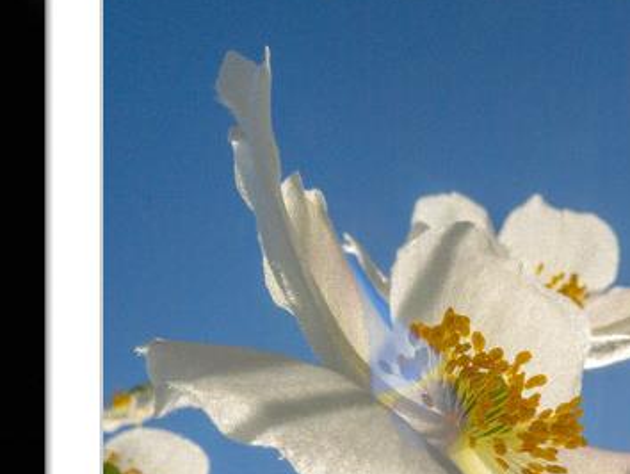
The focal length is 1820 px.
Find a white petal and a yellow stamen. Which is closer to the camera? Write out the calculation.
White petal: pixel (292, 227), depth ≈ 16.8 cm
Yellow stamen: pixel (502, 400), depth ≈ 18.8 cm
Comparison: 16.8 < 18.8
Closer to the camera: white petal
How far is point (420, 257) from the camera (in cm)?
17.4
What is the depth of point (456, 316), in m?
0.183
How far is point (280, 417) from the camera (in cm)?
15.5
